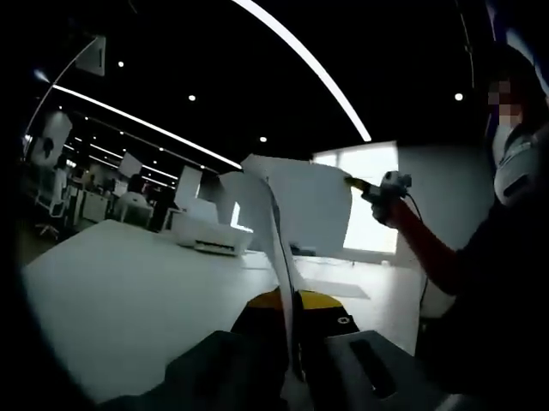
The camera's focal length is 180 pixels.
### i need the depth for pixel (145, 241)
A) 497 mm
B) 1624 mm
C) 1094 mm
D) 737 mm
A) 497 mm

### Of the two, pixel (177, 292) and pixel (325, 202), which one is farther back?
A) pixel (325, 202)
B) pixel (177, 292)
A) pixel (325, 202)

### Depth reading at pixel (367, 247)?
A) 2370 mm
B) 1078 mm
C) 5212 mm
D) 490 mm
A) 2370 mm

### Say how far pixel (177, 292) is from pixel (367, 247).
A) 1474 mm
B) 855 mm
C) 4377 mm
D) 2540 mm
D) 2540 mm

### Compute the depth of pixel (425, 160) in camera coordinates.
A) 1159 mm
B) 2066 mm
B) 2066 mm

